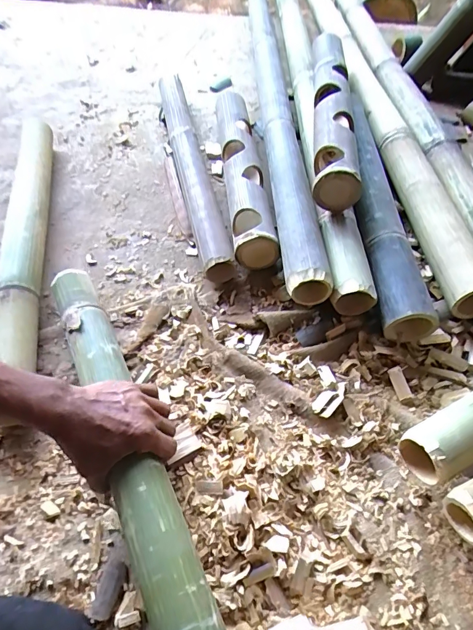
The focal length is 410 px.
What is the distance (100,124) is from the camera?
0.946 meters

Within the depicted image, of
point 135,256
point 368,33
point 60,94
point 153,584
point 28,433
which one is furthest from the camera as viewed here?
point 368,33

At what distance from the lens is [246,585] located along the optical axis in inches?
17.21

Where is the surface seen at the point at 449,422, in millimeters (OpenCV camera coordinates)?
(244, 123, 469)

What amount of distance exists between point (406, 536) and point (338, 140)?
0.591 metres

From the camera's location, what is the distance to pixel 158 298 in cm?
67.1

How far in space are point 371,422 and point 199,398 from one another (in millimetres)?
232

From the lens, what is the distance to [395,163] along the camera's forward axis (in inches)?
31.13

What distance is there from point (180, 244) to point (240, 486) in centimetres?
44.0

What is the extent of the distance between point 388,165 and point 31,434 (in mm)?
770

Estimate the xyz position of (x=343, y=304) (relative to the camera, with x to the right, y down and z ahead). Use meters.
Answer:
(0.158, -0.015, 0.607)

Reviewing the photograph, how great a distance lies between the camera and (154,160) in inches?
34.92

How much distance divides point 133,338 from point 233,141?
46.3 centimetres

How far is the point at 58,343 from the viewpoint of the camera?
618mm

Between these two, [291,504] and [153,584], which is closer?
[153,584]

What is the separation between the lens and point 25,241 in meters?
0.657

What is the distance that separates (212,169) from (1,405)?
2.172ft

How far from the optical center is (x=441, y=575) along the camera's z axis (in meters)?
0.456

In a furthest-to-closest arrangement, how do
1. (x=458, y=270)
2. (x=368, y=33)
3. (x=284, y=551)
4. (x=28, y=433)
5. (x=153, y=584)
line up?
1. (x=368, y=33)
2. (x=458, y=270)
3. (x=28, y=433)
4. (x=284, y=551)
5. (x=153, y=584)

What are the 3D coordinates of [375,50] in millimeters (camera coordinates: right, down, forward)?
(393, -751, 1161)

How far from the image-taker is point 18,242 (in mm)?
662

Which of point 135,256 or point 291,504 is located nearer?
point 291,504

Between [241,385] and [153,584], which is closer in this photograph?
[153,584]
